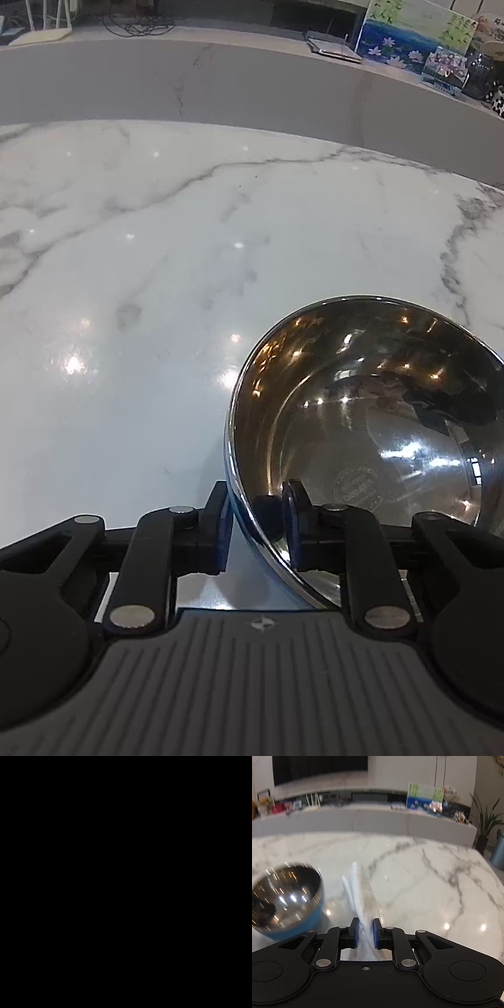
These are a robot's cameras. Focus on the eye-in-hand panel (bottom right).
Judging by eye, pixel (434,888) is 11.6 in from the camera.
Checking the folded white paper towel at (361,890) against pixel (278,782), the farther from the camera turns out to be pixel (278,782).
Measured in 3D, the distance from the folded white paper towel at (361,890) to pixel (315,829) is 60.5 in.
Pixel (393,823) lies at a distance from pixel (334,903) of about 49.3 in.
